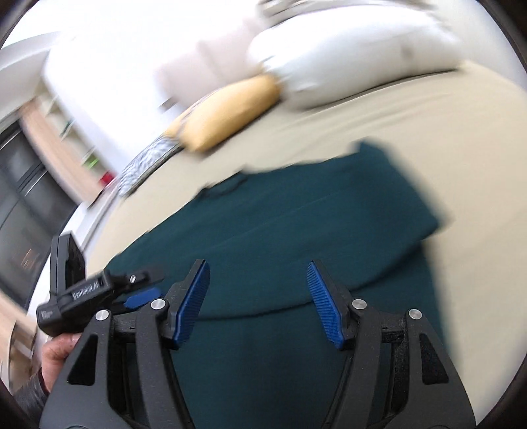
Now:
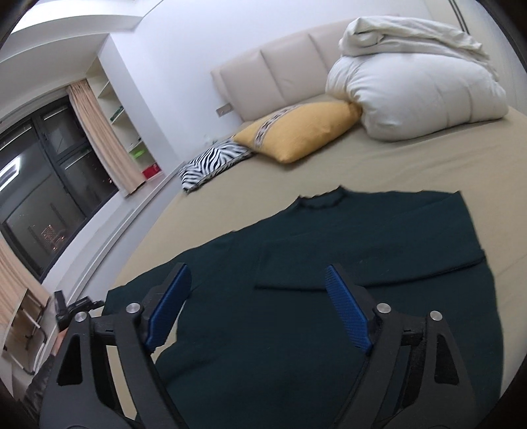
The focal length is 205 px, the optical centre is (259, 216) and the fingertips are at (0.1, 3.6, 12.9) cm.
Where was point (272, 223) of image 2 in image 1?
[179, 219]
